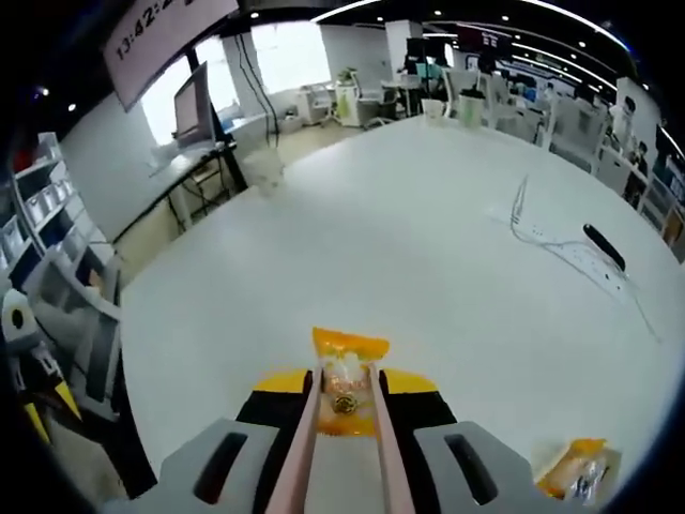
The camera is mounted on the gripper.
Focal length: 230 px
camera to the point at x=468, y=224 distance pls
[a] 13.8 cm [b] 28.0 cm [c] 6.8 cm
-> [b]
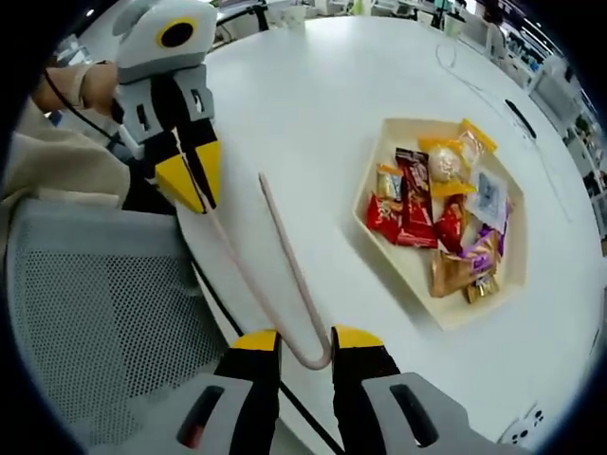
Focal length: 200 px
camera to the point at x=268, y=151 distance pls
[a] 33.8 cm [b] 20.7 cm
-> [b]
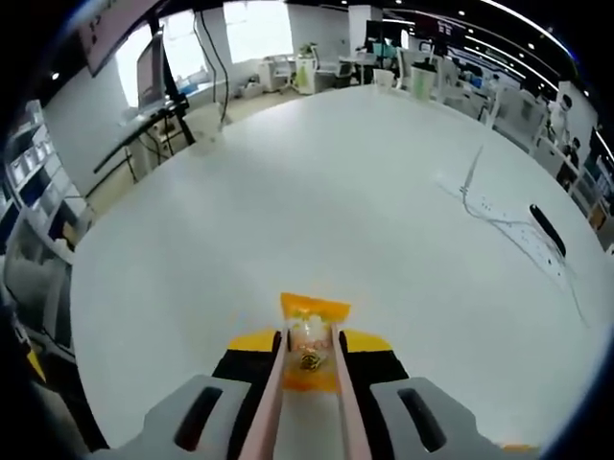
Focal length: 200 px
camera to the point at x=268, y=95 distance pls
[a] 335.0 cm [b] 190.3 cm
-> [a]
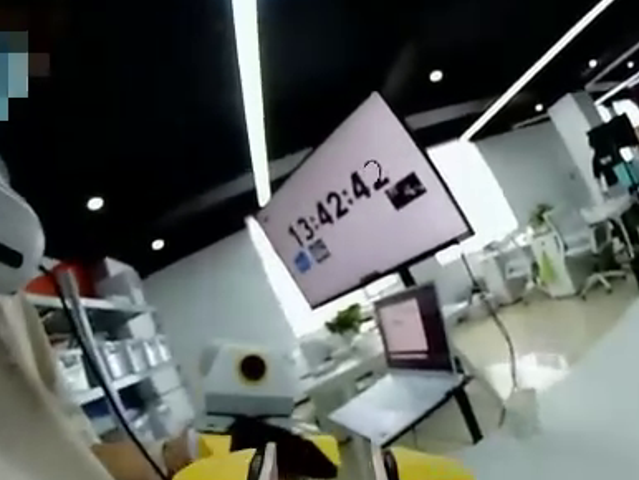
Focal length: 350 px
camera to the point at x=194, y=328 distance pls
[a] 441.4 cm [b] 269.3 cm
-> [a]
